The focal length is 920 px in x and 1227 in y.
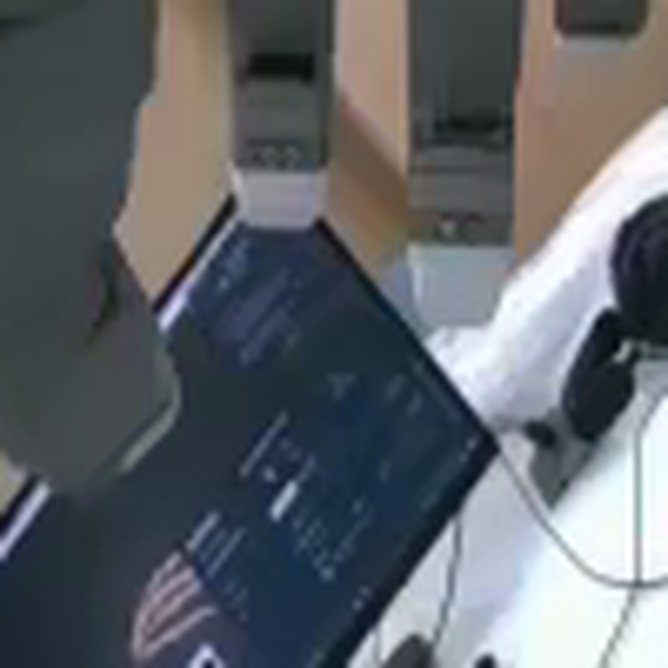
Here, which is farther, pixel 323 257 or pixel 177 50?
pixel 177 50

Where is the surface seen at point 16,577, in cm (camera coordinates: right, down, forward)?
(-31.5, 18.2, 95.5)

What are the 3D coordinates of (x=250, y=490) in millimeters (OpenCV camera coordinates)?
(-81, 117, 930)

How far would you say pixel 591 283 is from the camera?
1.01 m

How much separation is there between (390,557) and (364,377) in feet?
0.45

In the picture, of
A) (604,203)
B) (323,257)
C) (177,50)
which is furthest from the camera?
(177,50)

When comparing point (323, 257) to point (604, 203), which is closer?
point (323, 257)

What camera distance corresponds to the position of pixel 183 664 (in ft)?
3.07

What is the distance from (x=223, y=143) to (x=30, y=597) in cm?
185.6

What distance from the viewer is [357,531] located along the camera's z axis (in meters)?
0.92

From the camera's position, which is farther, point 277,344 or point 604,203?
point 604,203

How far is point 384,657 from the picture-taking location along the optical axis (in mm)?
1083

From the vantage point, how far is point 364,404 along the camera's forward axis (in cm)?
91.8

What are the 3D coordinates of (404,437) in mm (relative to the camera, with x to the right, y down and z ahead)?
(71, 77, 913)

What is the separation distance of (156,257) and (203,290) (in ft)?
5.87

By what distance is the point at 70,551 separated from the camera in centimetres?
95.0

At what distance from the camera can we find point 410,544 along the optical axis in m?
0.91

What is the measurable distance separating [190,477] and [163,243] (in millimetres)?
1806

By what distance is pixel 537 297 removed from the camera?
1.00 metres

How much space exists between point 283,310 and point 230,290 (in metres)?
0.06

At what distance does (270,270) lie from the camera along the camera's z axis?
930 millimetres

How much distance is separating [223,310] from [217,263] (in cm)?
3.6

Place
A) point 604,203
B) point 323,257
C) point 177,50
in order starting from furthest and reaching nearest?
point 177,50
point 604,203
point 323,257
